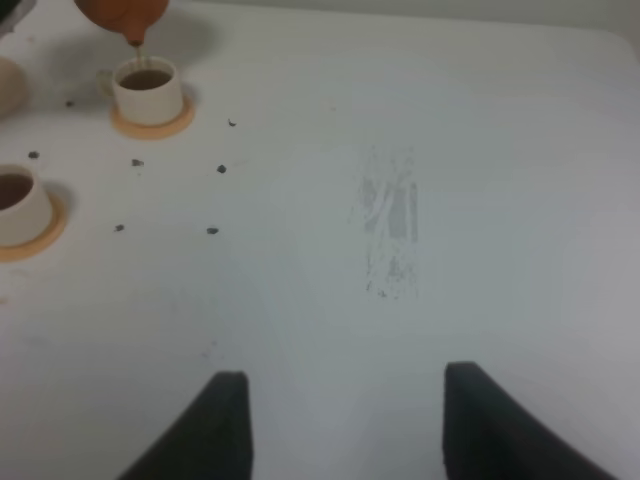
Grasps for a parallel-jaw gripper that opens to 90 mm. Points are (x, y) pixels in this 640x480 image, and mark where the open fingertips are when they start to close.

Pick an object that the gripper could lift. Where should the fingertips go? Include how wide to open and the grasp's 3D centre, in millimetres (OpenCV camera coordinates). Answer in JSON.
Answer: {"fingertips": [[99, 110], [195, 95]], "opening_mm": 83, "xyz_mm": [-148, -124, 531]}

